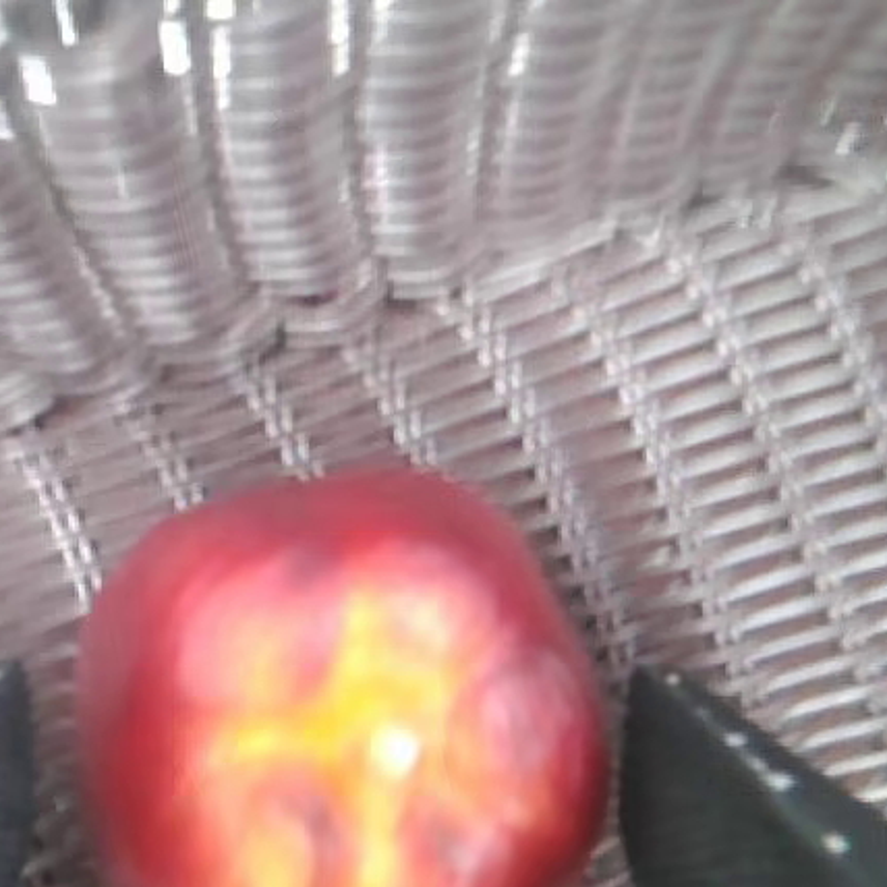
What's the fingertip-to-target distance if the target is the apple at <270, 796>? About 2.6 centimetres
